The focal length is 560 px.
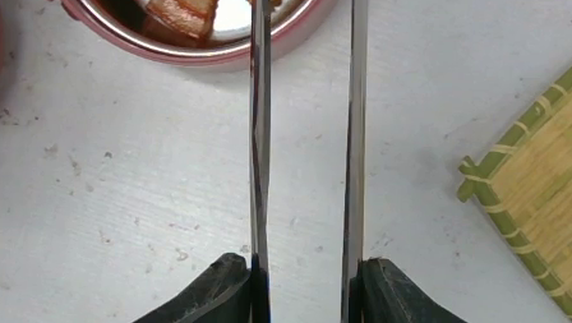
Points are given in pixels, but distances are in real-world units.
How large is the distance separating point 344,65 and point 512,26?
3.69 inches

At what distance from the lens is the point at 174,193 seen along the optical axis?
1.055ft

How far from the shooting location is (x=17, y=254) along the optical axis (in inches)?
13.09

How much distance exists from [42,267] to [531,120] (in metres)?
0.290

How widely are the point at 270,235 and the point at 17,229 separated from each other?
149mm

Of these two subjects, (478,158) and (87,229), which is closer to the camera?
(478,158)

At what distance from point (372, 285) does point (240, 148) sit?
0.678ft

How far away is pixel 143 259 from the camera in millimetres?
327

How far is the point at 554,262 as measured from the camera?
11.83 inches

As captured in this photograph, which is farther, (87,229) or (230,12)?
(87,229)

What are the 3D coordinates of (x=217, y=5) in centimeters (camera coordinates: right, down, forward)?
(-3.5, -8.1, 29.6)

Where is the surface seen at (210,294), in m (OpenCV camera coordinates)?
(-0.015, 0.026, 0.108)

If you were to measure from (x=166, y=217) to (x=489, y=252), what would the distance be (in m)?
0.188

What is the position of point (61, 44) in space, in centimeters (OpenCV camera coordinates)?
(-12.4, -6.5, 31.8)

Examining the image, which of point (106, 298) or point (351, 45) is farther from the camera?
point (106, 298)

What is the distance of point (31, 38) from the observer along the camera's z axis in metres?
0.319

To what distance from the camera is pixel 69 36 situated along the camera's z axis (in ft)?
1.039

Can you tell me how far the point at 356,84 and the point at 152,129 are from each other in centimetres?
11.7

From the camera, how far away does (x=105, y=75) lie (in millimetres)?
318

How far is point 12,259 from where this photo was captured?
33.3 centimetres

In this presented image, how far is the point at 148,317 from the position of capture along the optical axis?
0.098 metres
